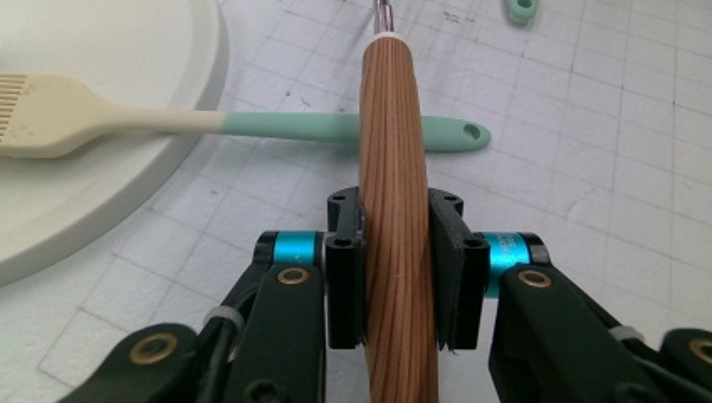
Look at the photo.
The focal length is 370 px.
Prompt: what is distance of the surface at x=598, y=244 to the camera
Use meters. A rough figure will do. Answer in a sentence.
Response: Looking through the camera, the surface at x=598, y=244 is about 0.14 meters away.

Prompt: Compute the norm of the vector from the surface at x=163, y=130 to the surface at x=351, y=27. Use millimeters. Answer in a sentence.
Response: The direct distance between the surface at x=163, y=130 and the surface at x=351, y=27 works out to 103 millimeters.

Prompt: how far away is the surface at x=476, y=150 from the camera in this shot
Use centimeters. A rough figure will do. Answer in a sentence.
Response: From the lens, the surface at x=476, y=150 is about 15 centimeters away.

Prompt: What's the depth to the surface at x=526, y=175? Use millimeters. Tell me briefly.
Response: The depth of the surface at x=526, y=175 is 150 millimeters.

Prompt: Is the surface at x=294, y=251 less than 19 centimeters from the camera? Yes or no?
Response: Yes.

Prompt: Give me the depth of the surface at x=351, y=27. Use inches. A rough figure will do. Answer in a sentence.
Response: Looking through the camera, the surface at x=351, y=27 is about 7 inches away.

